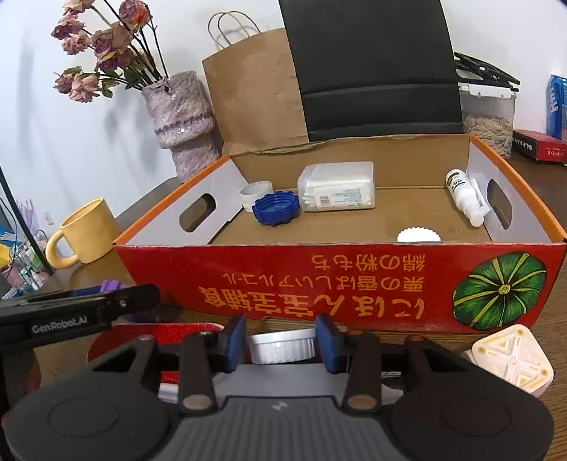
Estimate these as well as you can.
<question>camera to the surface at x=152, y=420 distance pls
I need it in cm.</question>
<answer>4</answer>
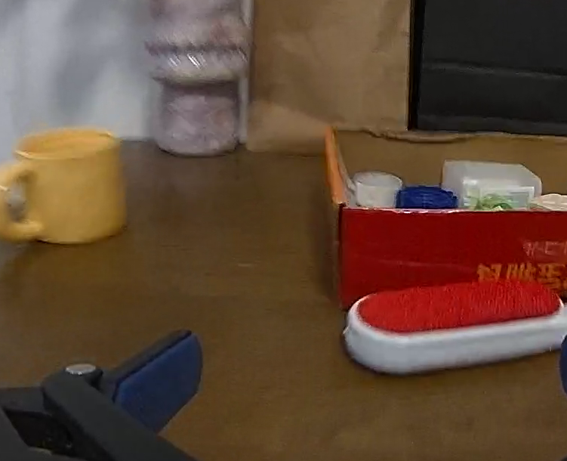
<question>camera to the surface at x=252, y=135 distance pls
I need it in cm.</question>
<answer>74</answer>
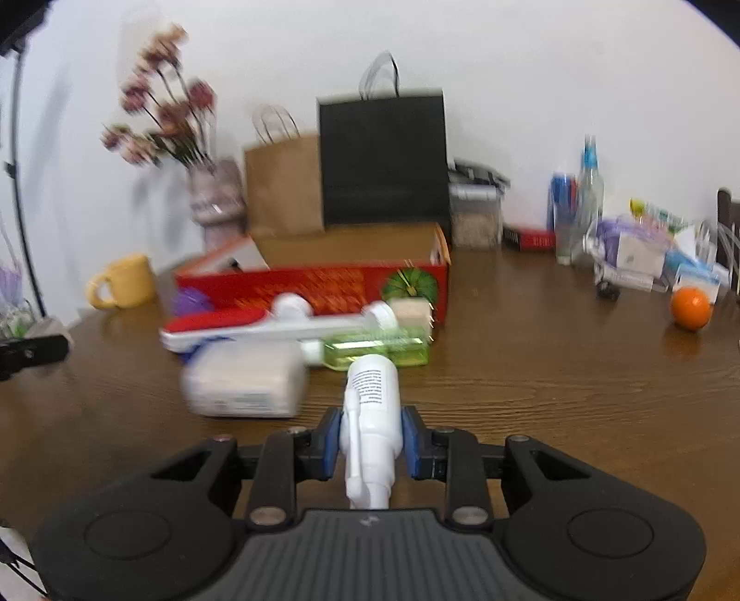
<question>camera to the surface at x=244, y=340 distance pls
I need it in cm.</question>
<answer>34</answer>
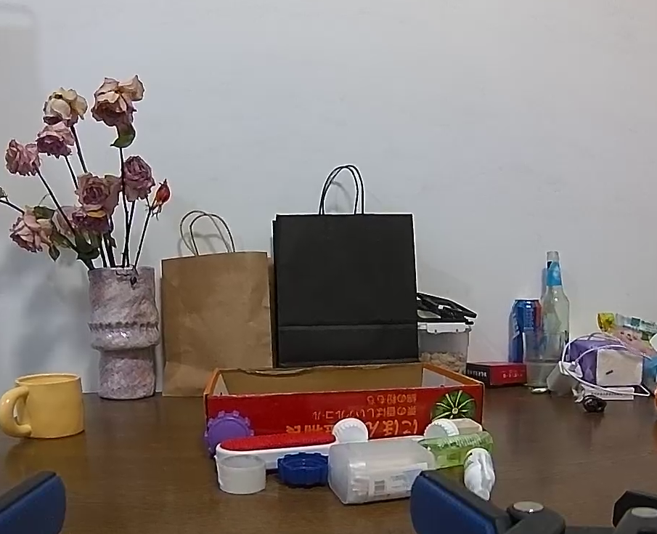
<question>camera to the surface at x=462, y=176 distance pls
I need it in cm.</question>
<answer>113</answer>
